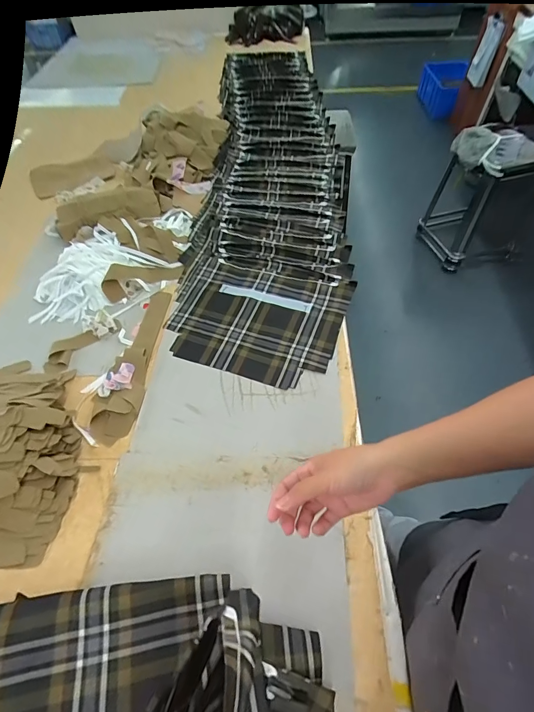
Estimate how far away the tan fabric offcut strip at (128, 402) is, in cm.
72.9
